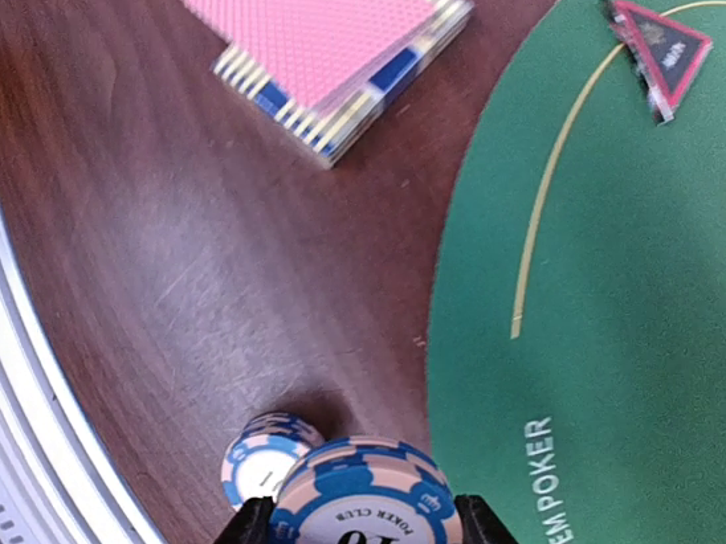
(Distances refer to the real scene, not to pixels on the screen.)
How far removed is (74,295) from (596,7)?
0.963 ft

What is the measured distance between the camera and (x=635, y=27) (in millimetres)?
166

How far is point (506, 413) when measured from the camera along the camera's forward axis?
0.177m

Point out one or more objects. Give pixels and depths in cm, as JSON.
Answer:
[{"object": "green poker mat", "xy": [615, 298], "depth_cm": 17.6}, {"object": "single blue-and-pink striped poker chip", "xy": [353, 510], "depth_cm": 7.6}]

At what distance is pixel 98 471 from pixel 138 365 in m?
0.066

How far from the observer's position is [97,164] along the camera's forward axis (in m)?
0.186

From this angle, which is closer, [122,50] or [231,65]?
[231,65]

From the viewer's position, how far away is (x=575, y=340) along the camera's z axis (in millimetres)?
176

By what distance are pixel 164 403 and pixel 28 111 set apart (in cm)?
17.5

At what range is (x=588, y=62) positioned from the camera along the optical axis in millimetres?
177

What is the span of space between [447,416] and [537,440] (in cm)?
4.3

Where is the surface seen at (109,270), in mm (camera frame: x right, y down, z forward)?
(-117, -1, 185)

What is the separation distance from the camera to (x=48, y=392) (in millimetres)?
186

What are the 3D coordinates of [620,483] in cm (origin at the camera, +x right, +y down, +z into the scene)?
(12.4, 10.0, 17.4)

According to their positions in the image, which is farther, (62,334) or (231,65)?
(62,334)

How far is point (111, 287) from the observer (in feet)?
0.608

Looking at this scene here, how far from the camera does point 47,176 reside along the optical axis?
7.38 inches
